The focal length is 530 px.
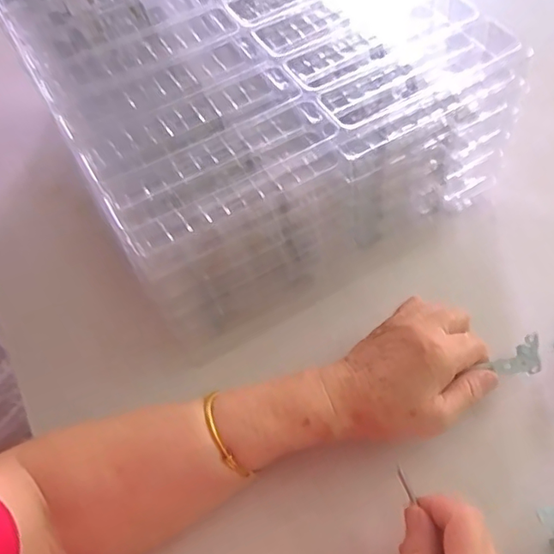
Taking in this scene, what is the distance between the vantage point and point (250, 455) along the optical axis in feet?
1.17

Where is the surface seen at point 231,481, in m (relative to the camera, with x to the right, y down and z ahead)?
(-0.031, 0.148, 0.370)

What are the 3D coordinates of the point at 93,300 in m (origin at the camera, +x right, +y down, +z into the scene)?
(-0.169, 0.026, 0.515)

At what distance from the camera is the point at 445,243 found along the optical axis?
507mm

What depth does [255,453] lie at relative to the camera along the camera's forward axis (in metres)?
0.36

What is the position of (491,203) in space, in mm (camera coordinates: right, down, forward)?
(221, -73, 531)

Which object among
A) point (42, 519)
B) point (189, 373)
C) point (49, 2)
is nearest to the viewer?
point (42, 519)

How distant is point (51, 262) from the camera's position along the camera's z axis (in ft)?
1.77

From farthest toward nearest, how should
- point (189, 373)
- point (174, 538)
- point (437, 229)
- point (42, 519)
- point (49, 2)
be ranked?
point (49, 2)
point (437, 229)
point (189, 373)
point (174, 538)
point (42, 519)

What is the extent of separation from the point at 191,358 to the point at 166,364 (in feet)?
0.07

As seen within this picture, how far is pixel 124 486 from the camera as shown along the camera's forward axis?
34.8cm

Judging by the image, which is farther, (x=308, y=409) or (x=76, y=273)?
(x=76, y=273)

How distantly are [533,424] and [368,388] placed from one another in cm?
14.9

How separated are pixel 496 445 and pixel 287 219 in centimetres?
23.4

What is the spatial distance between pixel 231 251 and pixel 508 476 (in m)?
0.27

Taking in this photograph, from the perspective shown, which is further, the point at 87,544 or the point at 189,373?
the point at 189,373

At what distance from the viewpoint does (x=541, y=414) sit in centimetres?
39.3

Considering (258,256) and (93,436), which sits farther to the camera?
(258,256)

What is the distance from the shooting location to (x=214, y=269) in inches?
15.31

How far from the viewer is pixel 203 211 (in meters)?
0.39

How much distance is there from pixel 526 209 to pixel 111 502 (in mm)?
455

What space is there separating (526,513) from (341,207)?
0.27m

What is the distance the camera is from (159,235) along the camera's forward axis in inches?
15.27
